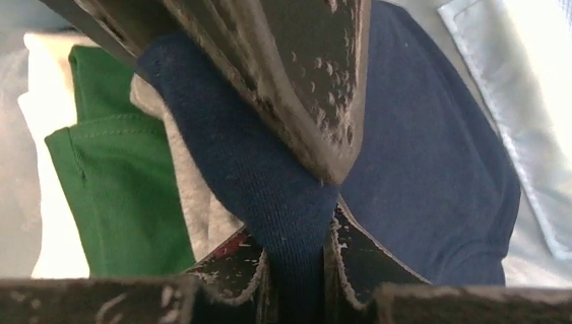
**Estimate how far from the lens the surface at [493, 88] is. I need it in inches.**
Roughly 13.3 in

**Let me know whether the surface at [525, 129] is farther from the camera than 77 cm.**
No

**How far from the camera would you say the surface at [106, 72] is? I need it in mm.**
Roughly 197 mm

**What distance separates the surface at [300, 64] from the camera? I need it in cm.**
Roughly 7.7 cm

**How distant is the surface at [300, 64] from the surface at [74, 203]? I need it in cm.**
Roughly 13.8 cm

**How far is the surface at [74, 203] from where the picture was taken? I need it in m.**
Roughly 0.180 m

